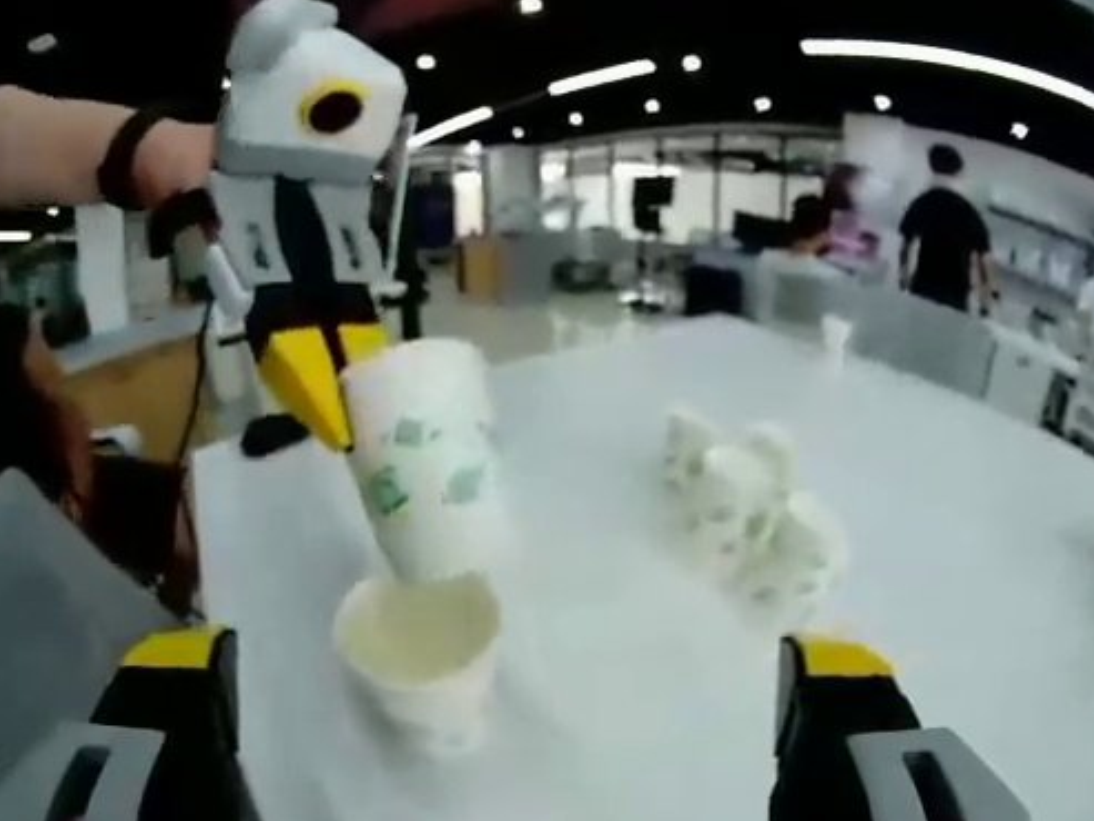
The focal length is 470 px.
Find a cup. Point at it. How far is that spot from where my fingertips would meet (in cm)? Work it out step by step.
Where the fingertips would meet: at (542, 623), depth ~ 12.8 cm
Cup: at (422, 458), depth ~ 15.9 cm
Ahead = object depth - fingertip depth = 15.9 - 12.8 = 3.1 cm
Right of the fingertips ~ -3.9 cm
Down from the fingertips ~ -4.6 cm
Distance = sqrt(ahead**2 + right**2 + down**2) = sqrt(3.1**2 + (-3.9)**2 + (-4.6)**2) = 6.8 cm
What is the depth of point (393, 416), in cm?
16.0
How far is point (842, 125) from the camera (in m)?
3.03
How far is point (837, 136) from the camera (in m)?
3.25
